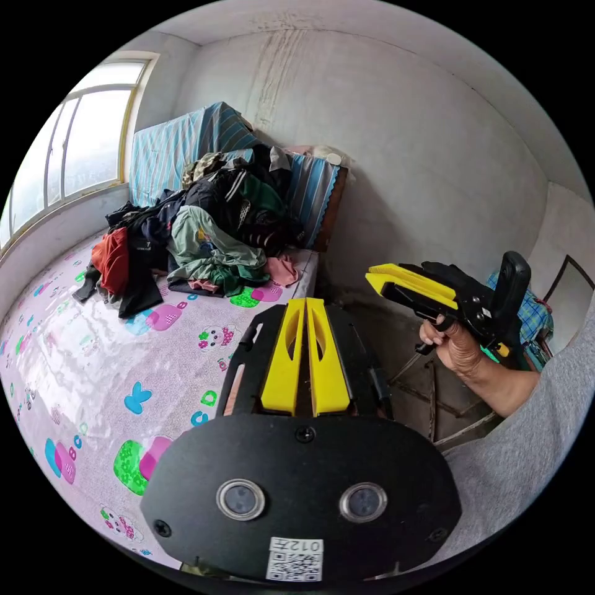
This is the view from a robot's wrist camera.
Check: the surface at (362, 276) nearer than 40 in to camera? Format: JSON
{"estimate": false}

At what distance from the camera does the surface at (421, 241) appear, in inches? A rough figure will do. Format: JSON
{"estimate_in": 55}

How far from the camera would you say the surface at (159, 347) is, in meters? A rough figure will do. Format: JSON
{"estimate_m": 0.45}

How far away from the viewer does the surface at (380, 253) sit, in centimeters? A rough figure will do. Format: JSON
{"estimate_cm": 158}

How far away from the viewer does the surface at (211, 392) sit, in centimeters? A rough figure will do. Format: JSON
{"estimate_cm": 39}

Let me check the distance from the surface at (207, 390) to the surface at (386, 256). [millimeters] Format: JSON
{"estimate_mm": 1755}

